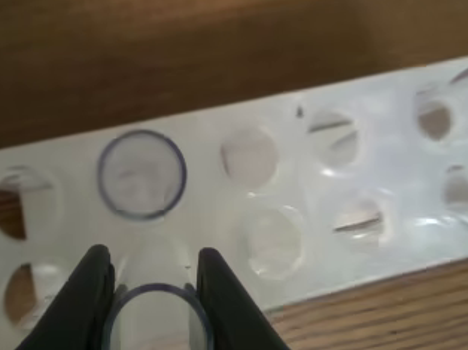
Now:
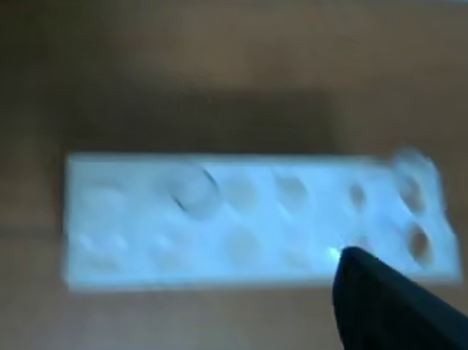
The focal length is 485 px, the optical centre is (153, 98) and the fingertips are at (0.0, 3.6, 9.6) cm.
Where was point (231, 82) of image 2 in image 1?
[221, 2]
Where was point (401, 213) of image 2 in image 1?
out of view
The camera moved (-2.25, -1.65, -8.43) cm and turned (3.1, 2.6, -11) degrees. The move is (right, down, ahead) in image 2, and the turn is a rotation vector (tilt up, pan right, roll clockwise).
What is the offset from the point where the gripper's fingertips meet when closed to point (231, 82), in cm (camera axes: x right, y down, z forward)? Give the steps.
In image 1: (221, 2)
Lens distortion: small
With the camera's turn undone = (221, 2) rotated by (-3.1, -2.6, 11) degrees = (213, 42)
Parallax in y = 42 - 82 = -40 px
Pixels from centre = 42 - 98 = -56 px
Depth = (focal length × move down - pixels from centre × move ahead) / parallax = (485 × (-1.65) - (-56) × (-8.43)) / (-40) = (-800.25 - 472.08) / (-40) = -1272.33 / (-40) = 31.8 cm
Right of the camera = (x - centre x) × depth / focal length = (231 - 153) × 31.8 / 485 = 5.1 cm
Down from the camera = (y - centre y) × depth / focal length = (82 - 98) × 31.8 / 485 = -1.0 cm
From the fingertips = (right, down, depth) - fingertips = (5.1, -1.0, 31.8) - (0.0, 3.6, 9.6) = (5.1, -4.6, 22.2) cm
Between the fingers? no
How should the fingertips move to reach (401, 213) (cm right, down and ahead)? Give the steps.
In image 1: out of view, so can't triangulate
Estimated depth ≈ 22.6 cm
Right of the camera = (x - centre x) × depth / focal length = (401 - 153) × 22.6 / 485 = 11.6 cm
Down from the camera = (y - centre y) × depth / focal length = (213 - 98) × 22.6 / 485 = 5.4 cm
From the fingertips = (right, down, depth) - fingertips = (11.6, 5.4, 22.6) - (0.0, 3.6, 9.6) = (11.6, 1.8, 13.0) cm
Between the fingers? no
